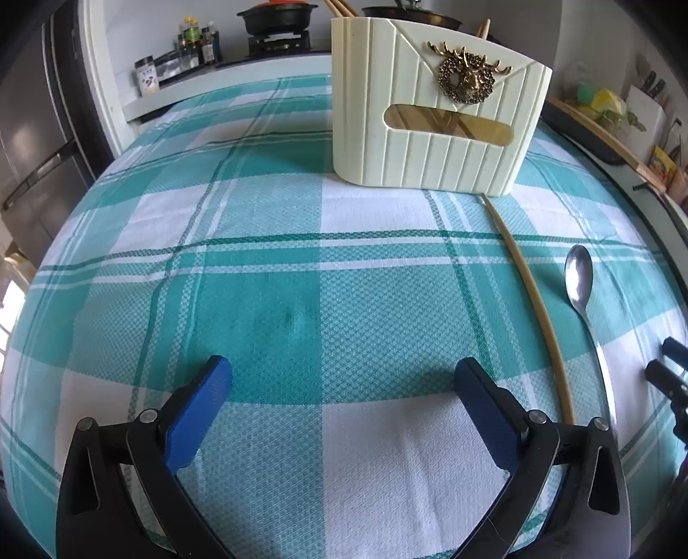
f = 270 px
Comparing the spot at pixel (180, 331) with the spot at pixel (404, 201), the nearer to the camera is the spot at pixel (180, 331).
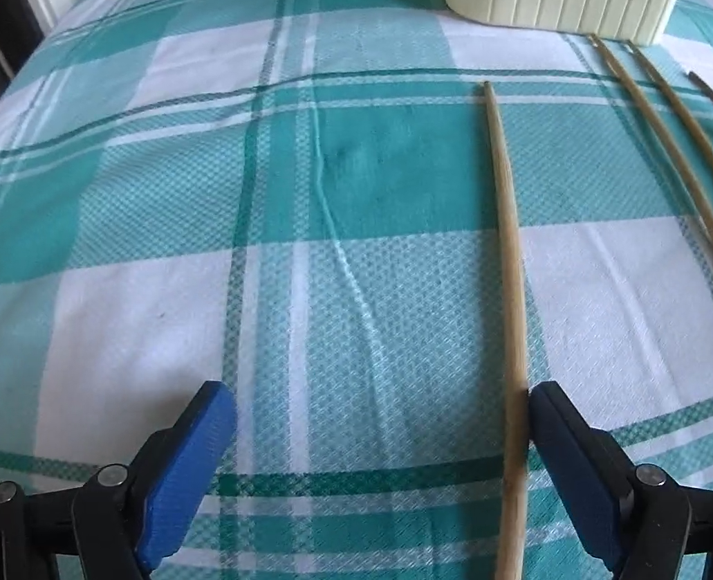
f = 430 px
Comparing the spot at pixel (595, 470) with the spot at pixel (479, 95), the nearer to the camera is the spot at pixel (595, 470).
